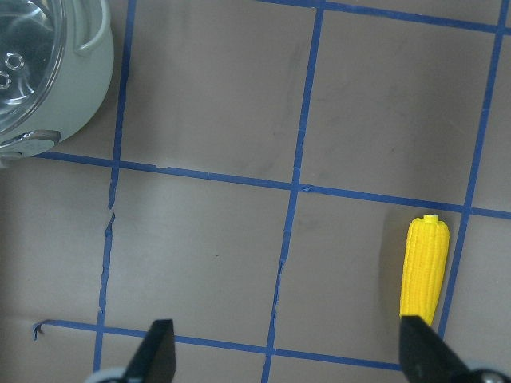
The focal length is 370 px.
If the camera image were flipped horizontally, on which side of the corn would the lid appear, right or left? Right
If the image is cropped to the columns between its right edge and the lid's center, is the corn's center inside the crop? Yes
